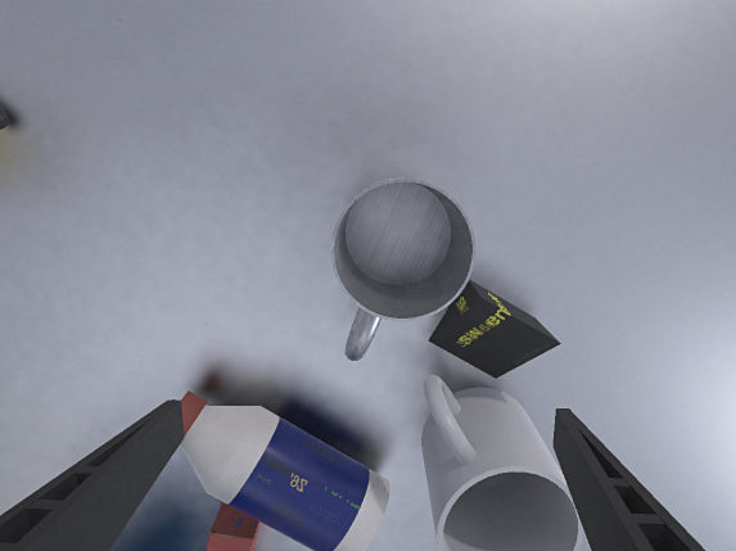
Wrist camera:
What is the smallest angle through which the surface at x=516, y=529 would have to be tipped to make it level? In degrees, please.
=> 90
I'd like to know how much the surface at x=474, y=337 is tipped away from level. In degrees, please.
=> 46
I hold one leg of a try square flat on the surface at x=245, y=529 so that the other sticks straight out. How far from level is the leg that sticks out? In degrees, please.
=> 0
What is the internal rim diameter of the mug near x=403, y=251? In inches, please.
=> 3
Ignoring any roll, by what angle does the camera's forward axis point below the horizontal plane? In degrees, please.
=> 78
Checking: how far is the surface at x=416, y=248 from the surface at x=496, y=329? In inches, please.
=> 3
